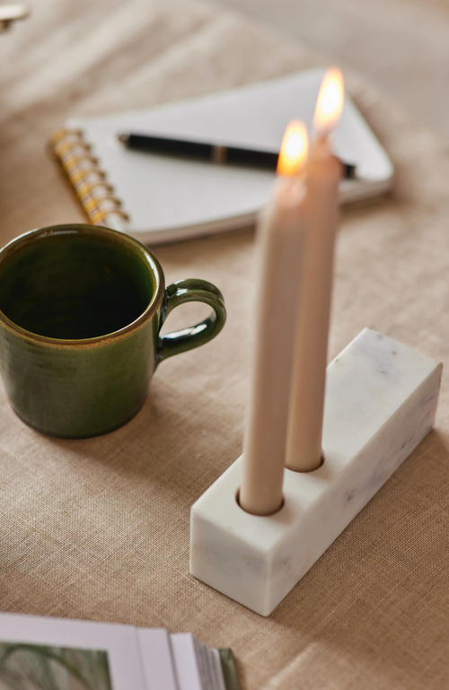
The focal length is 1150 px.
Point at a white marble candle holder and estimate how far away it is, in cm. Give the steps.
Pixel: (322, 495)
Endpoints: (217, 589), (425, 355)
Size in pixels = √((425 − 217)² + (589 − 355)²) = 313 px
Physical size ≈ 14.3 cm
Depth = focal length × physical size / size in pixels = 1150 × 14.3 / 313 = 52.5 cm
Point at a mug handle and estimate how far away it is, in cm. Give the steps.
Pixel: (192, 331)
Endpoints: (156, 365), (208, 283)
Size in pixels = √((208 − 156)² + (365 − 283)²) = 97 px
Physical size ≈ 4.9 cm
Depth = focal length × physical size / size in pixels = 1150 × 4.9 / 97 = 58.1 cm
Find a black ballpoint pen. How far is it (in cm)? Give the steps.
Pixel: (209, 152)
Endpoints: (118, 137), (355, 171)
Size in pixels = √((355 − 118)² + (171 − 137)²) = 239 px
Physical size ≈ 15.2 cm
Depth = focal length × physical size / size in pixels = 1150 × 15.2 / 239 = 73.1 cm
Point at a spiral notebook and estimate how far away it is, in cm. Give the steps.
Pixel: (205, 185)
Endpoints: (70, 182), (372, 134)
Size in pixels = √((372 − 70)² + (182 − 134)²) = 306 px
Physical size ≈ 19.3 cm
Depth = focal length × physical size / size in pixels = 1150 × 19.3 / 306 = 72.5 cm
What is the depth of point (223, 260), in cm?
68.6
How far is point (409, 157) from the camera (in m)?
0.752
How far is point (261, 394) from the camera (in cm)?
46.0
